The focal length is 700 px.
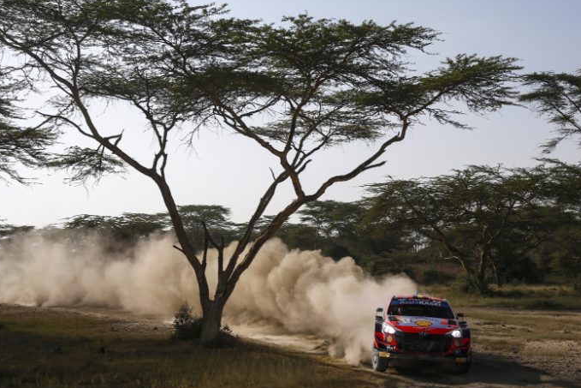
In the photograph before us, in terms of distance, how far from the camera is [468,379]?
1512cm

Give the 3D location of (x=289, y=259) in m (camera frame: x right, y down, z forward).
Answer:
(-0.03, 2.63, 28.11)

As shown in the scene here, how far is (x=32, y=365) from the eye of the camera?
1585 centimetres

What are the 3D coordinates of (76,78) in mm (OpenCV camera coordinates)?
(-6234, -3375, 20687)

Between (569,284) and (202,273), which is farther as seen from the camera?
(569,284)

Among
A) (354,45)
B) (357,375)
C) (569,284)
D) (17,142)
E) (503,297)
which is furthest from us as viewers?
(569,284)

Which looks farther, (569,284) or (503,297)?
(569,284)

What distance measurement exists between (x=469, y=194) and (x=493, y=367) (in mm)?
26665

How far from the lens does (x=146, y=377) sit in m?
14.5

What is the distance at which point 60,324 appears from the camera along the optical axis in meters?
27.4

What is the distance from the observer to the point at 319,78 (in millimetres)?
20878

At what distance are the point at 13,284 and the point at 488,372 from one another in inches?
1600

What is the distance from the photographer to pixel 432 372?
16.3 m

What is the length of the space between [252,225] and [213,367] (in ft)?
19.1

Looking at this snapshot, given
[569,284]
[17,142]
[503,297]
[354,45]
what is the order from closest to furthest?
[354,45]
[17,142]
[503,297]
[569,284]

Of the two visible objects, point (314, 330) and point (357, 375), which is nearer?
point (357, 375)

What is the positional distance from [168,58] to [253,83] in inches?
99.9

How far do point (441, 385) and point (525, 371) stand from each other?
2.87m

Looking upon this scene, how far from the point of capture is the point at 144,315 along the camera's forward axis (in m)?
35.0

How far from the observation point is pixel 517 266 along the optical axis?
59.2 meters

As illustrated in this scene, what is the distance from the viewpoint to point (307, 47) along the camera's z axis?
19.5 m

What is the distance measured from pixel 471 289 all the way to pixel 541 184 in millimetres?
7608

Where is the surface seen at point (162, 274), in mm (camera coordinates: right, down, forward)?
(-6499, 4076, 35913)
